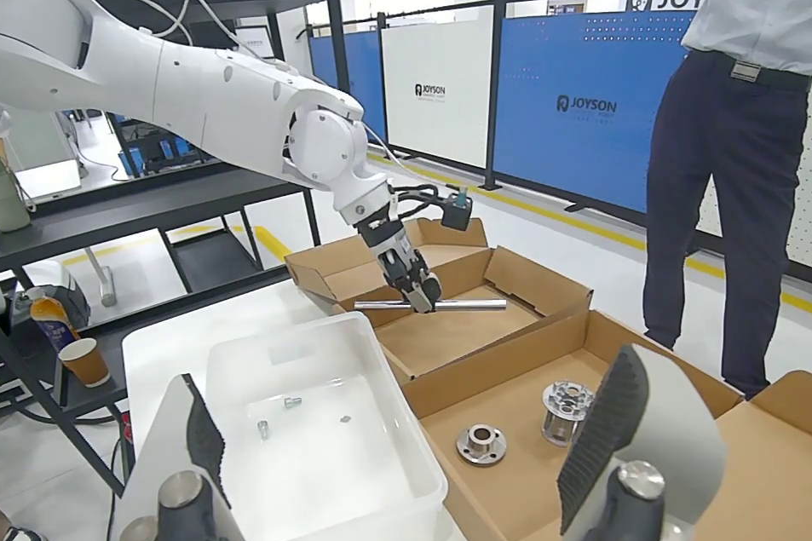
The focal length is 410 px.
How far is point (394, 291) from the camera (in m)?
0.677
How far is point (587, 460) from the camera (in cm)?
9.1
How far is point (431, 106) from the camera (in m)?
3.054
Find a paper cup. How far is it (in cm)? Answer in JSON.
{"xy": [80, 356], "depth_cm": 87.1}
